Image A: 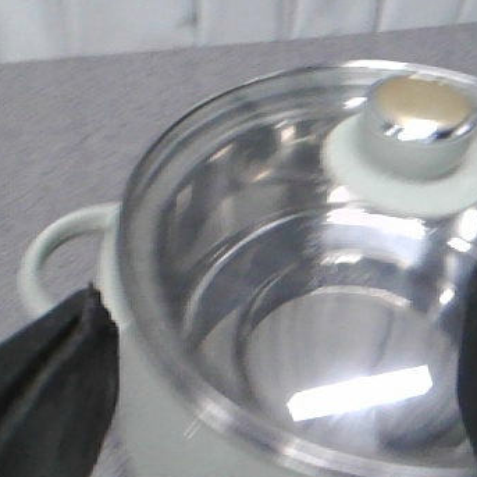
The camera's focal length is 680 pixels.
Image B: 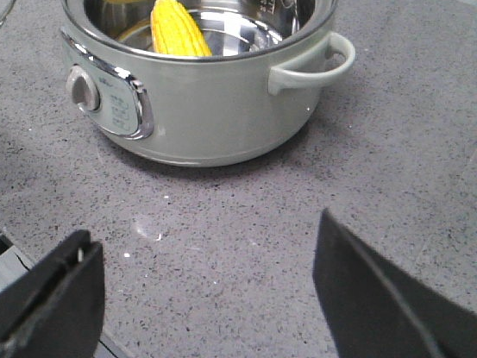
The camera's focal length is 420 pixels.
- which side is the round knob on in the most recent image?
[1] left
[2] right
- 1
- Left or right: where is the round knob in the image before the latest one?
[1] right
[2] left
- 1
